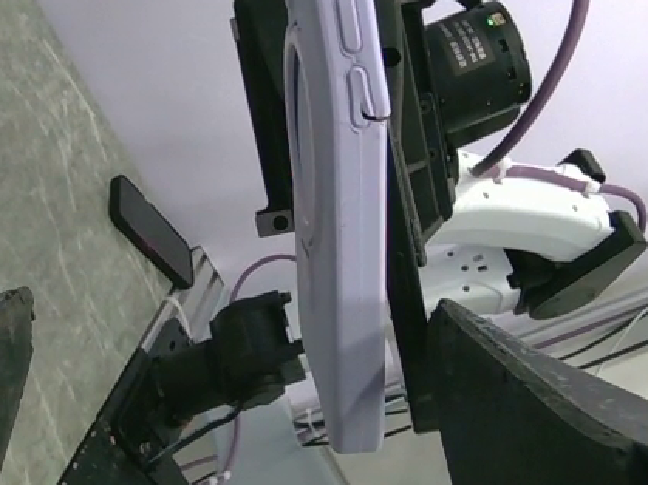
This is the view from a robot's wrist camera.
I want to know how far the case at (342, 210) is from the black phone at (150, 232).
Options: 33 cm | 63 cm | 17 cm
63 cm
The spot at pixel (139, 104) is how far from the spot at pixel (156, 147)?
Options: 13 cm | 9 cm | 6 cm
6 cm
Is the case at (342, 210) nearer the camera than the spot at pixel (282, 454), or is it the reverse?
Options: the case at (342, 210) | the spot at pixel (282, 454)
the case at (342, 210)
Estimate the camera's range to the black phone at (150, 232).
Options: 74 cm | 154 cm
74 cm
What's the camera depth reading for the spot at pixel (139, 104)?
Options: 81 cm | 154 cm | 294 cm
81 cm
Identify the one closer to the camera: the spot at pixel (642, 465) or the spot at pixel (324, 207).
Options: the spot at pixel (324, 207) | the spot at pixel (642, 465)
the spot at pixel (642, 465)
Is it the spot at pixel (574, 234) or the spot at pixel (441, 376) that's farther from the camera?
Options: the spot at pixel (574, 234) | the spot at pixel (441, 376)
the spot at pixel (574, 234)
